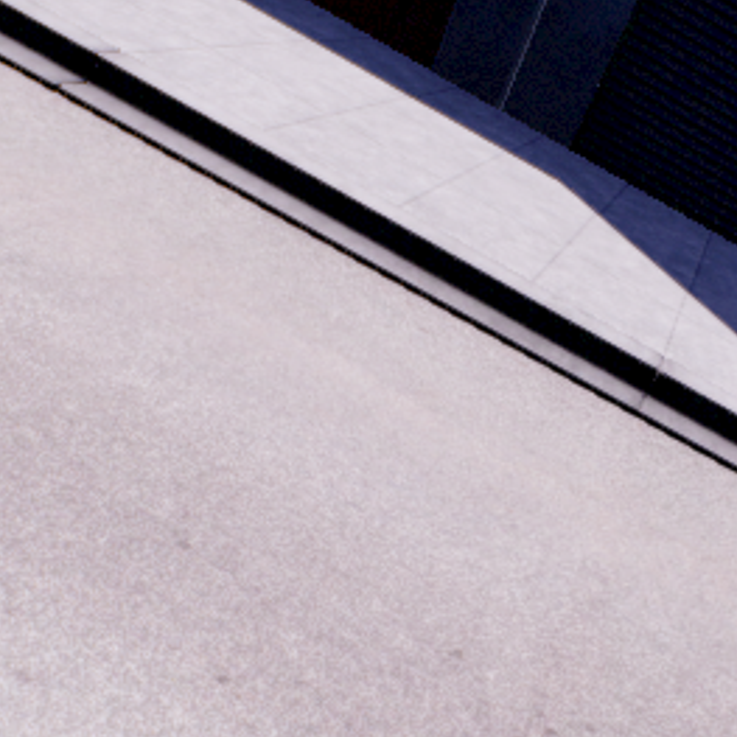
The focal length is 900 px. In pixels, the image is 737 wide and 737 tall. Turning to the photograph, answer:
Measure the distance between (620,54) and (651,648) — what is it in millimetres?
9292

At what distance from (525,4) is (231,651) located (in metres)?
9.96

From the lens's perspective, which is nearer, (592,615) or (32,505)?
(32,505)

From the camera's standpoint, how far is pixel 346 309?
6.52 metres

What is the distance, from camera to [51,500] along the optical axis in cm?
409

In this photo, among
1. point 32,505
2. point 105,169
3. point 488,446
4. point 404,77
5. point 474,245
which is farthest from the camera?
point 404,77

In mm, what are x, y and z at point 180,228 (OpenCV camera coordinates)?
(-1172, -873, 6663)

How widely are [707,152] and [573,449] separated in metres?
7.29

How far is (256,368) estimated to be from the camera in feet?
18.0

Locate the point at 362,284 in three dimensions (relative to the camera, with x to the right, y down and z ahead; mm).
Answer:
(20, -573, 6951)

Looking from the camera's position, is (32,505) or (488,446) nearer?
(32,505)

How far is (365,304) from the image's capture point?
6.70 metres

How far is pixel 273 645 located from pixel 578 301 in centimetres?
471

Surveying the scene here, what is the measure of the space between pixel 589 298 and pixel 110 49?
169 inches

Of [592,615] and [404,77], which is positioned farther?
[404,77]

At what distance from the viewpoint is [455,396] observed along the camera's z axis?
601 centimetres

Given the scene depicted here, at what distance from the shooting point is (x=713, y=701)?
13.8 ft

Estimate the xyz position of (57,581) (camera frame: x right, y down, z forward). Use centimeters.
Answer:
(-117, 86, 372)

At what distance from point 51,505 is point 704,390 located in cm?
489

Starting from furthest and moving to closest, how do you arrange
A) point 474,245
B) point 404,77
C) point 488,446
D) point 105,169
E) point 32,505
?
point 404,77, point 474,245, point 105,169, point 488,446, point 32,505

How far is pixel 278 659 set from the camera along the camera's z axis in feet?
12.1

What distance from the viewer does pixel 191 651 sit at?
3597 millimetres

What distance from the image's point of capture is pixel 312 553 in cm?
429
